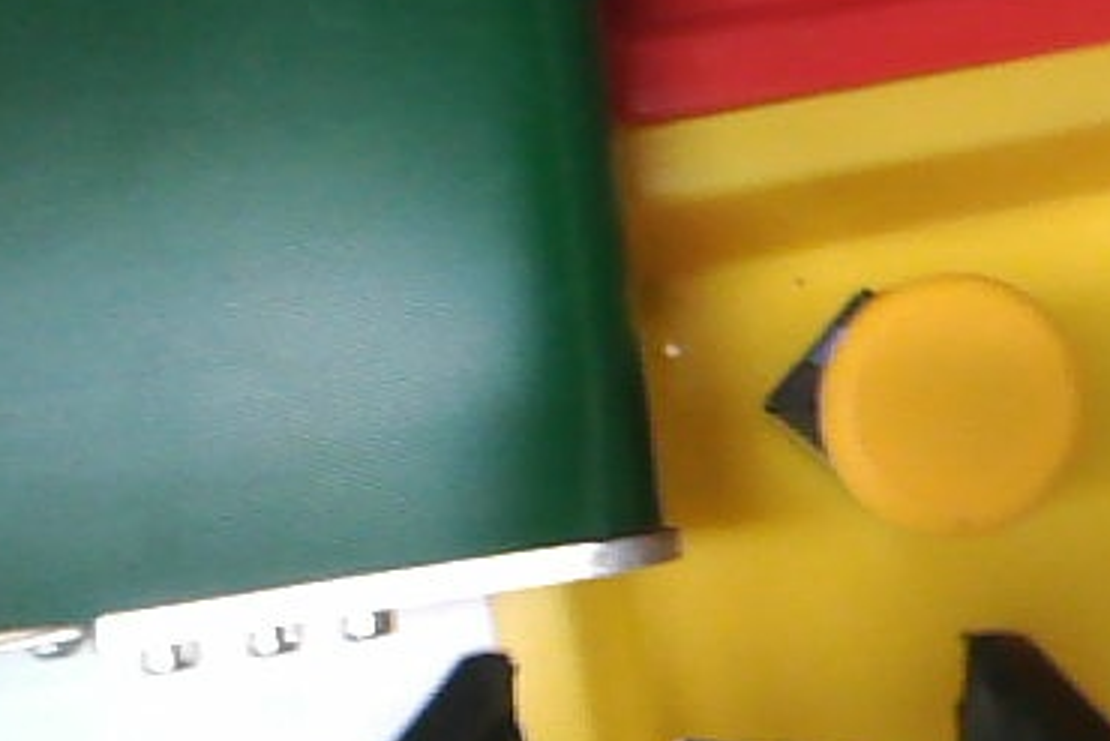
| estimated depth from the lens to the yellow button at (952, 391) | 207 millimeters |
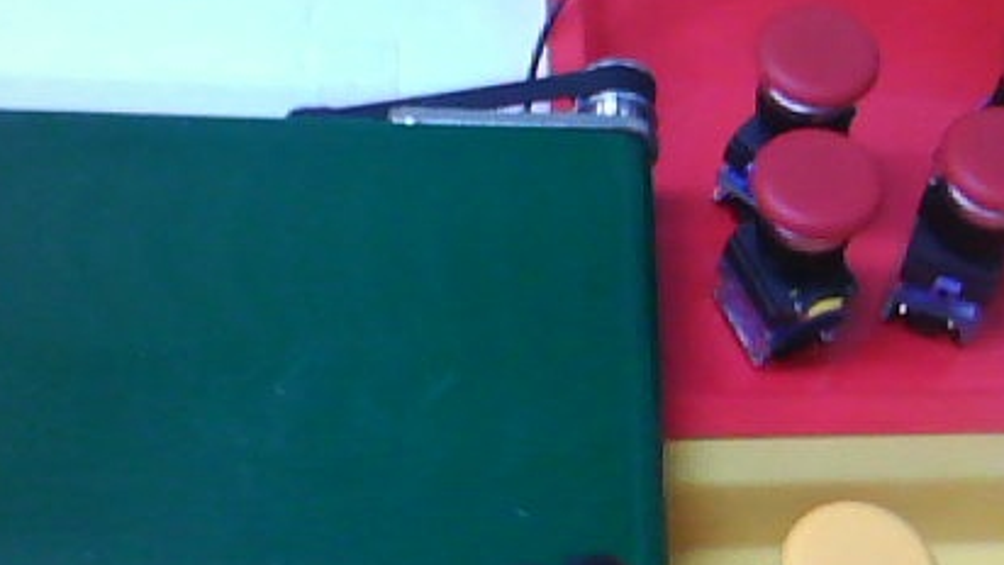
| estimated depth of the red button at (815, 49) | 364 millimeters |
